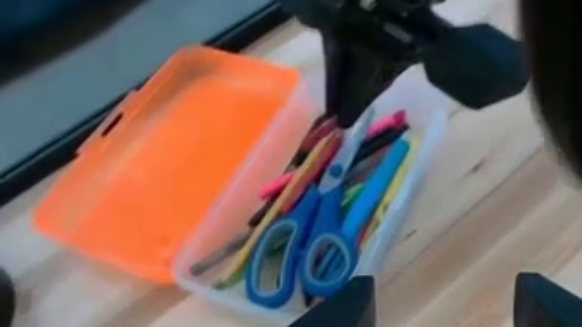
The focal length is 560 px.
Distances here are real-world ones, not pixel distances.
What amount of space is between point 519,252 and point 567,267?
0.03m

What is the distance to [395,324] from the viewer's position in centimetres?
34.6

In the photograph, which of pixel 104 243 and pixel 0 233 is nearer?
pixel 104 243

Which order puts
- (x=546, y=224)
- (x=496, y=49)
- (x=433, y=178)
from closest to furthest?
1. (x=496, y=49)
2. (x=546, y=224)
3. (x=433, y=178)

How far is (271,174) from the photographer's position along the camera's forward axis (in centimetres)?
44.7

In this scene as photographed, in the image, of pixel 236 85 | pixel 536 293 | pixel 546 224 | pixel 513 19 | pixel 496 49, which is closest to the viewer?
pixel 536 293

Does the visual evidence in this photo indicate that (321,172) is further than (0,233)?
No

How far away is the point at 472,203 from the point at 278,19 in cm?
33.0

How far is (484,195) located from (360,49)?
5.90 inches

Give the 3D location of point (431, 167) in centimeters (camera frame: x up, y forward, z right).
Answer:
(-0.3, 41.9, 10.8)

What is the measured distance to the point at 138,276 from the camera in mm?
448

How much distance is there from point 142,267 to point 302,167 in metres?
0.14

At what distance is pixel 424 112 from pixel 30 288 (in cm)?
34.6

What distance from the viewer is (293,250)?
1.212ft

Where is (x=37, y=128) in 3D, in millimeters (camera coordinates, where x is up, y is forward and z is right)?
(33, 609, -246)

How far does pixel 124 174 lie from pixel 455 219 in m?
0.30

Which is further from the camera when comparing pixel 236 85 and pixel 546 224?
pixel 236 85

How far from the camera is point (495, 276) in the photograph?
0.34m

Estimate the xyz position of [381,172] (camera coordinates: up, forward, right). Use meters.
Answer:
(-0.007, 0.403, 0.066)

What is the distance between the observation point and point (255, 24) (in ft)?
2.02

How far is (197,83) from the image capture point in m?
0.57

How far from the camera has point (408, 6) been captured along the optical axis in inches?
11.34

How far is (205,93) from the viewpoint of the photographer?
565 mm
